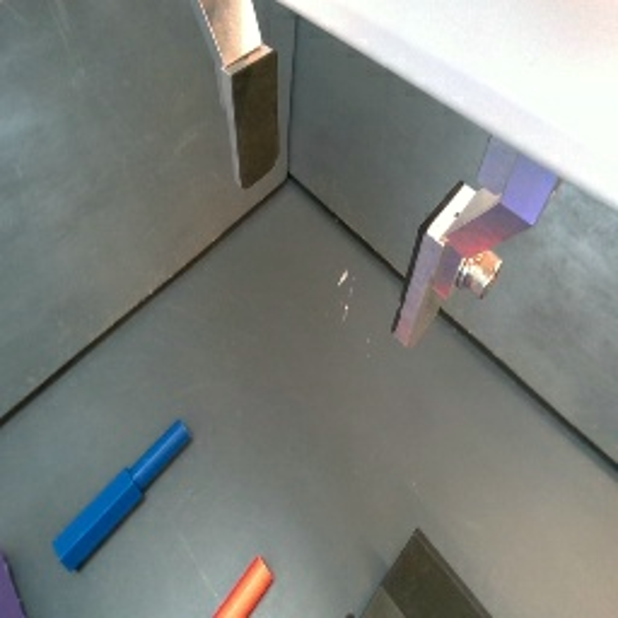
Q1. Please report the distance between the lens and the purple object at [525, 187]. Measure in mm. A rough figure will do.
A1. It's roughly 90 mm from the lens.

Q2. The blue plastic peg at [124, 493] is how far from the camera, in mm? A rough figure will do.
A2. Looks like 265 mm.

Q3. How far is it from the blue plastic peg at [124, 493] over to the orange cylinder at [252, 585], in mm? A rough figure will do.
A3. It comes to 103 mm.

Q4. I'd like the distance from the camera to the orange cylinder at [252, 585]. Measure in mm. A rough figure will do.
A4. 242 mm.

